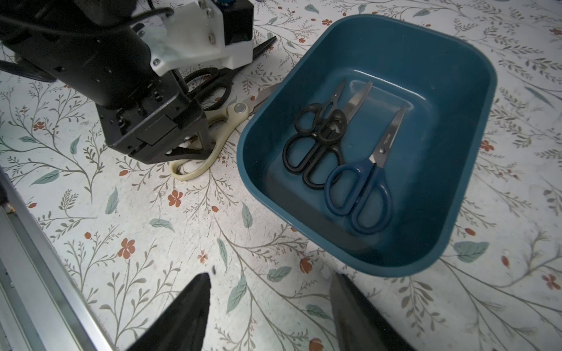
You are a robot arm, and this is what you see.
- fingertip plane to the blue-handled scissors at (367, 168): 123 millimetres
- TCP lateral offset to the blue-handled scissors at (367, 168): right by 98 millimetres
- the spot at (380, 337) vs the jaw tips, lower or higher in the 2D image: lower
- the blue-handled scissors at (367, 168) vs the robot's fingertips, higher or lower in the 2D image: higher
